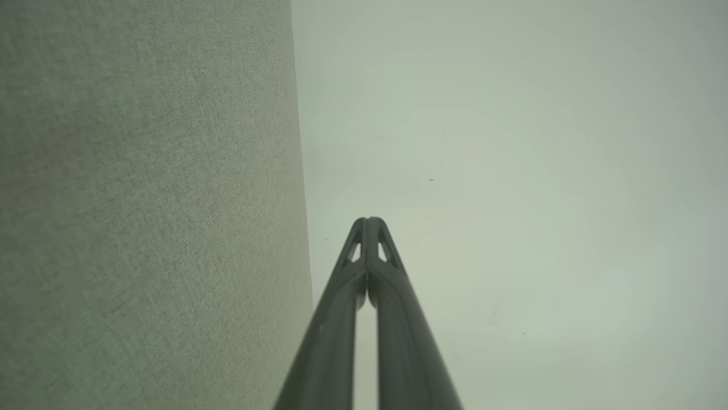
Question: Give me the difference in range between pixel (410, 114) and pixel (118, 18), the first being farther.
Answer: approximately 17 in

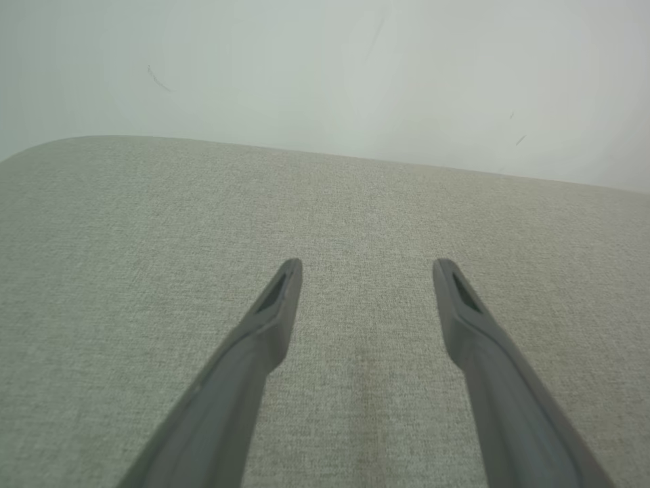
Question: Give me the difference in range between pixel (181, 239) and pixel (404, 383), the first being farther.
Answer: approximately 3 in

